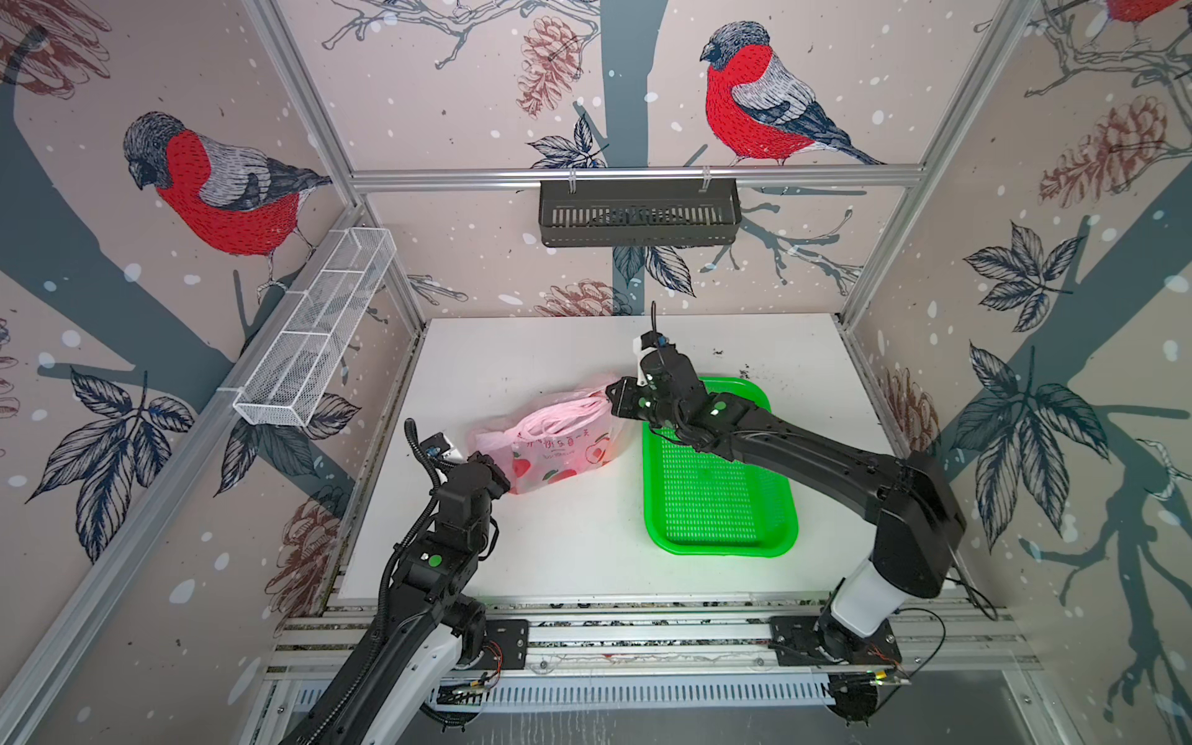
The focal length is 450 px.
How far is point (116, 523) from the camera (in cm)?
52.0
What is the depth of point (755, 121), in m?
0.917
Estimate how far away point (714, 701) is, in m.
0.701
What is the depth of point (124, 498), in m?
0.529
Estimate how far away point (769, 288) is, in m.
1.230
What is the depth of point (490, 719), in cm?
68.4
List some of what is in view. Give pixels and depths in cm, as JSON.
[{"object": "black hanging wire basket", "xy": [592, 214], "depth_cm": 110.3}, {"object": "white wire mesh shelf", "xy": [310, 331], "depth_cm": 79.4}]
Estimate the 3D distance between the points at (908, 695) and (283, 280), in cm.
123.5
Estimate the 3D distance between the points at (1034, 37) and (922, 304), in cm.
47.7
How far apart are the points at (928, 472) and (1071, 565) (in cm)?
43.8
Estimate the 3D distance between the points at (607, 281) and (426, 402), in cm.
55.2
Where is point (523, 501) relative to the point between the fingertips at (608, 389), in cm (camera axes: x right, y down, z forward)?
-17.0, 22.9, 7.9
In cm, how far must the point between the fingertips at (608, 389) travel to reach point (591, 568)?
33.1
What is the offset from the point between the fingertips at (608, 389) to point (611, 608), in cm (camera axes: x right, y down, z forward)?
0.6, 38.9, -1.8
